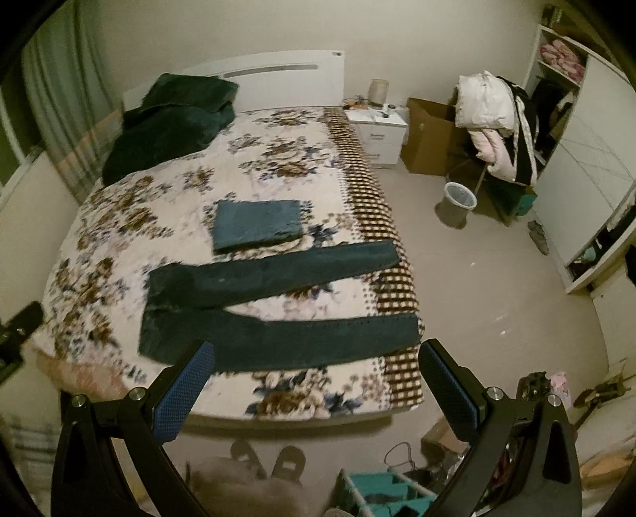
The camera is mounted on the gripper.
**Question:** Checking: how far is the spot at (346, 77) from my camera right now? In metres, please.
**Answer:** 1.42

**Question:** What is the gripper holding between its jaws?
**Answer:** nothing

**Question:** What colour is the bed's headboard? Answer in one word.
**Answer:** White

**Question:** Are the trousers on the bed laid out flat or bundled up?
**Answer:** The trousers are laid out flat.

